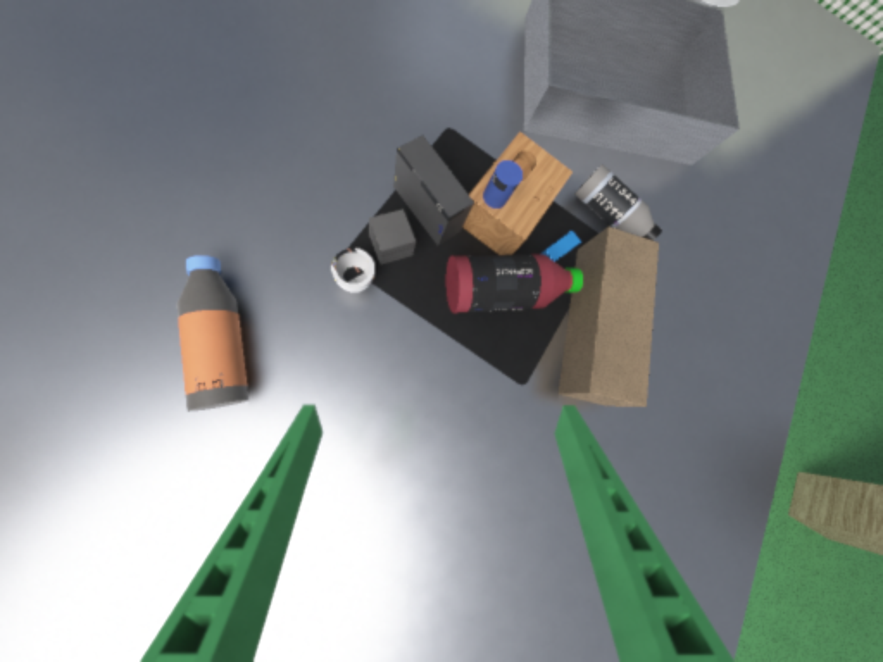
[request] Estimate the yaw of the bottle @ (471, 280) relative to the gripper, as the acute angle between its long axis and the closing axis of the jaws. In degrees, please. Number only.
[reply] 6
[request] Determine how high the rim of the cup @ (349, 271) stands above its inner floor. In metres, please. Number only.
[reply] 0.031
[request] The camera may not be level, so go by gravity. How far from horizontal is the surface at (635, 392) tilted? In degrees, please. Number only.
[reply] 1
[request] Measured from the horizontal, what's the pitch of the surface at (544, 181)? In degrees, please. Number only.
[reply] 2
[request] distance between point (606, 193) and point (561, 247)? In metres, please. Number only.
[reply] 0.092
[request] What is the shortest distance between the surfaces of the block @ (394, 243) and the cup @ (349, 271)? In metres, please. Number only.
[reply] 0.012
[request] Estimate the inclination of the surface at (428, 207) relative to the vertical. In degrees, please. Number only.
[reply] 1
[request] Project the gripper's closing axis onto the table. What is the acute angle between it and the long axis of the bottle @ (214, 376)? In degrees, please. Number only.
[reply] 77
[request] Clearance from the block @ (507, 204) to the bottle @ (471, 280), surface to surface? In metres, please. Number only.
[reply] 0.009
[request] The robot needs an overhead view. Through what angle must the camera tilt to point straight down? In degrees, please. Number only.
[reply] 16
